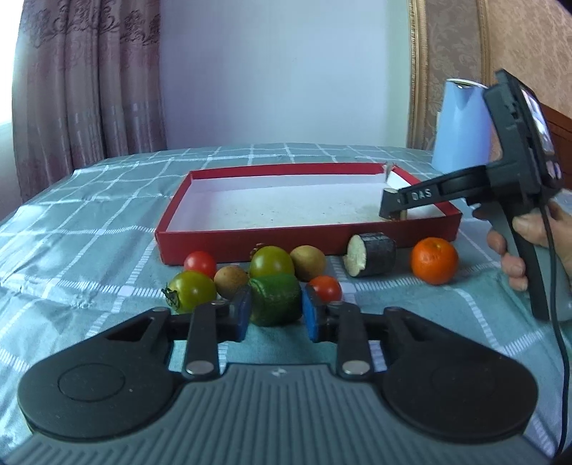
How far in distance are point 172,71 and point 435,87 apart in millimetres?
1271

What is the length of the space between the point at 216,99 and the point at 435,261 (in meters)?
1.27

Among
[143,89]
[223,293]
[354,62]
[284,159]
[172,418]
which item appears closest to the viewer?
[172,418]

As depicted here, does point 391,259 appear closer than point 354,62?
Yes

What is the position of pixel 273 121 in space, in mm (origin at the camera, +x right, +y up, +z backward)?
(-27, 499, -1195)

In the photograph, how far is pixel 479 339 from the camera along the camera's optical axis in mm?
132

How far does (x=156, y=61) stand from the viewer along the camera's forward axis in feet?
3.62

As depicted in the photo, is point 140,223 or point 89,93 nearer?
point 140,223

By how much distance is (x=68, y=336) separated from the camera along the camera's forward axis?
133mm

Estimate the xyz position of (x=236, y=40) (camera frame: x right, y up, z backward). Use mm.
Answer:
(-202, 883, -1035)

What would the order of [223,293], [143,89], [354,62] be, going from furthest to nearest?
[143,89]
[354,62]
[223,293]

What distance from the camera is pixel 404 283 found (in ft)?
0.66

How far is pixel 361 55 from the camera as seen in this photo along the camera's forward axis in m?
0.97

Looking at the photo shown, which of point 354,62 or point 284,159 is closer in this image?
point 284,159

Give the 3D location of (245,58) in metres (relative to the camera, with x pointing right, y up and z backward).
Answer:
(-0.160, 0.794, -1.074)

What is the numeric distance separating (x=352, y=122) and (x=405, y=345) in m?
1.21

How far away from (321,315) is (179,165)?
50.4cm

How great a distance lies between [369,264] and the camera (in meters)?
0.20

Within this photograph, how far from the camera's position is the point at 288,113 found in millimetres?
1165

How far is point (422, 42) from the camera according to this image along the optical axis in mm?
782

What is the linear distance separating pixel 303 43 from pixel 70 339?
1280 mm

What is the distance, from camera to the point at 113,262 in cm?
22.3

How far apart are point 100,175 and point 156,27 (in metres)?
1.10
